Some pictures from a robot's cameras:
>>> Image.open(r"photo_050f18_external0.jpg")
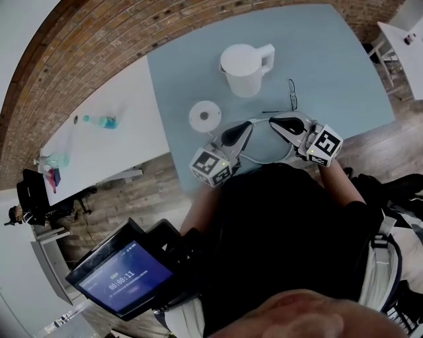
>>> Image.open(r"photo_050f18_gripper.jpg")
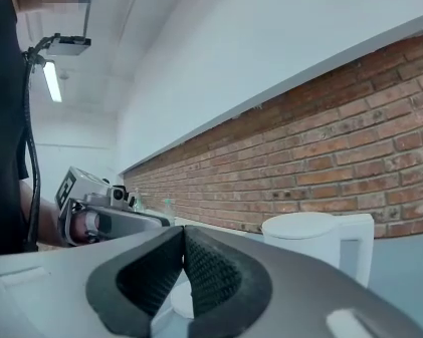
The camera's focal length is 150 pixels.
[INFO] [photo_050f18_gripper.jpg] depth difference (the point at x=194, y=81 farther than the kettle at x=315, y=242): 0.76 meters
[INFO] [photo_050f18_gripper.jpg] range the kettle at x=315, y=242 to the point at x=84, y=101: 4.04 meters
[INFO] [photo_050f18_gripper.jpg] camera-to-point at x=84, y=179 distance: 0.18 meters
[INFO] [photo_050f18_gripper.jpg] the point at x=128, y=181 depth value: 2.89 meters
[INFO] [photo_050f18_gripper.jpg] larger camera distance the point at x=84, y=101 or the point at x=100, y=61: The point at x=84, y=101
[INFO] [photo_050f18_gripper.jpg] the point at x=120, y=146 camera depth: 2.82 meters
